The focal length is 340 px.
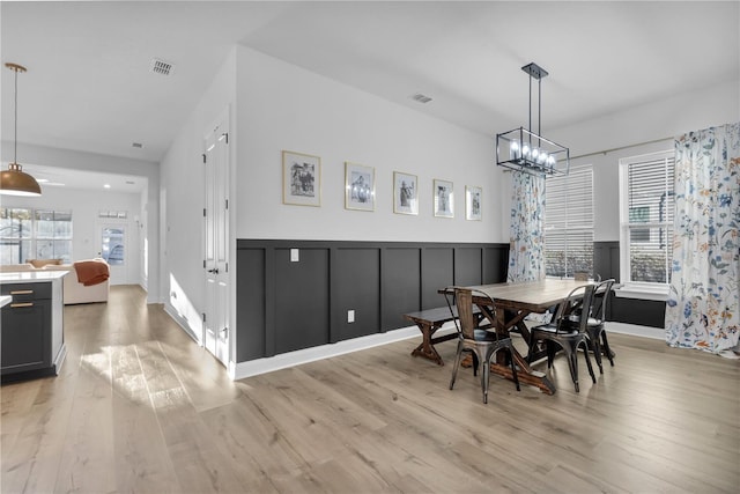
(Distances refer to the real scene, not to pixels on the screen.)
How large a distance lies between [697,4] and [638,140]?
217 centimetres

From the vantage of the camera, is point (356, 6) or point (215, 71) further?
point (215, 71)

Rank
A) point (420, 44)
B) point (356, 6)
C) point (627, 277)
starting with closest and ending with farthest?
point (356, 6), point (420, 44), point (627, 277)

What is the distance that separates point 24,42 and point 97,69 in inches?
22.2

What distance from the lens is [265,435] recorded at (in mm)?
2125

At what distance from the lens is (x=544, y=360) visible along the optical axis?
3514 millimetres

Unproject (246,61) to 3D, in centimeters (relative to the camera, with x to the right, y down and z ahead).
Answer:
(-113, -170, 315)

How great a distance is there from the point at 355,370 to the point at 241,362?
105 centimetres

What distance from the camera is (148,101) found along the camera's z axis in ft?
14.1

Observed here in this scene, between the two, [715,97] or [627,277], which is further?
[627,277]

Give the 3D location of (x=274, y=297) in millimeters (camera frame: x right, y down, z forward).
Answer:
(-919, 490, 3309)

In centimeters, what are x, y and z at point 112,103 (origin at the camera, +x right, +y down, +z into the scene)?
(-326, -182, 435)

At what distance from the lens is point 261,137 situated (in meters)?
3.25

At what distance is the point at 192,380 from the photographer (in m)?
3.02

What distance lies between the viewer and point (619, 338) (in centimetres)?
436

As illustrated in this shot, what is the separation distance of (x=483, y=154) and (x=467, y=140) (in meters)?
0.48

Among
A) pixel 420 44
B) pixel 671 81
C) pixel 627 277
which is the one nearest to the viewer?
pixel 420 44

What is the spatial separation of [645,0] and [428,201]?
2.81 metres

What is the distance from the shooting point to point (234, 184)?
311 cm

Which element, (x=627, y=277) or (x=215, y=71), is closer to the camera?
(x=215, y=71)

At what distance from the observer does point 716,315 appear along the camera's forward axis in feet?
12.4

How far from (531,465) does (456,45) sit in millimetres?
3279

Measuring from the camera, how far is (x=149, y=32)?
2.93 m
